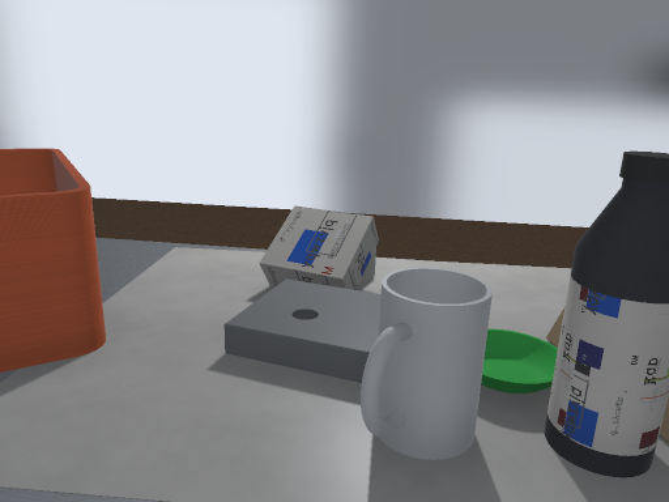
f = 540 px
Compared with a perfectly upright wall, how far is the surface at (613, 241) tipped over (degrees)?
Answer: 27
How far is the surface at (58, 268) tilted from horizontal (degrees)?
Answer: 90
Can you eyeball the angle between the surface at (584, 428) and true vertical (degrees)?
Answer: 0
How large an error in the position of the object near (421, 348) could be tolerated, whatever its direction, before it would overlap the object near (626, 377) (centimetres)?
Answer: 4.5
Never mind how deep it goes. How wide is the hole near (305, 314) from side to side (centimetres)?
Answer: 2.3
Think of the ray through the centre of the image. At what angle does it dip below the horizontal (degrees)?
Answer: 17
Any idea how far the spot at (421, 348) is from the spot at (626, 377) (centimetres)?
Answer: 11.2
